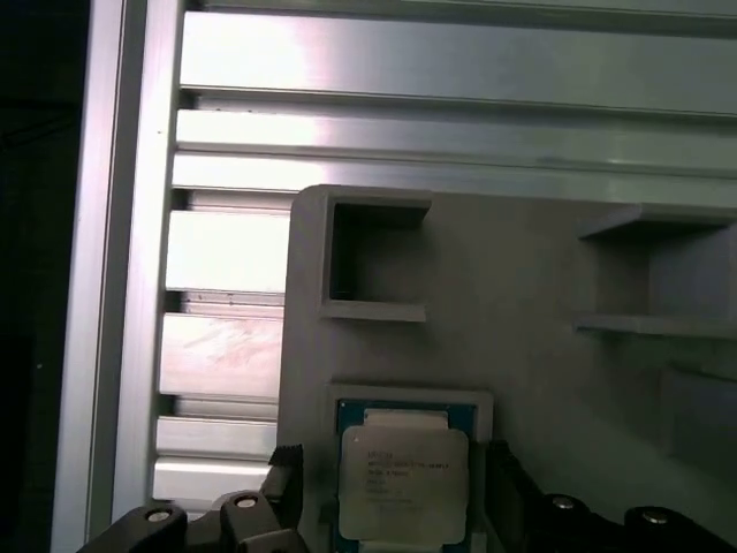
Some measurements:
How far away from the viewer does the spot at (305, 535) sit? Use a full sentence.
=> From the lens, the spot at (305, 535) is about 15.7 cm away.
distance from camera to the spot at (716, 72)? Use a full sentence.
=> The spot at (716, 72) appears at a camera distance of 17.9 cm.
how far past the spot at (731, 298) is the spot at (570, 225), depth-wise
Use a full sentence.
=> Measured from the camera, the spot at (570, 225) sits behind the spot at (731, 298) by 4.0 cm.
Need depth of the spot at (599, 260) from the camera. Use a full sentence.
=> From the viewpoint of this photo, the spot at (599, 260) is 16.9 cm away.
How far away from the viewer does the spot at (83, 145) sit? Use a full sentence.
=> The camera is separated from the spot at (83, 145) by 17.7 cm.
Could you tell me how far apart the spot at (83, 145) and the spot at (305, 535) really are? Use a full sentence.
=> The Euclidean distance from the spot at (83, 145) to the spot at (305, 535) measures 16.8 cm.
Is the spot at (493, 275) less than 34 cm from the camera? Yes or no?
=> yes
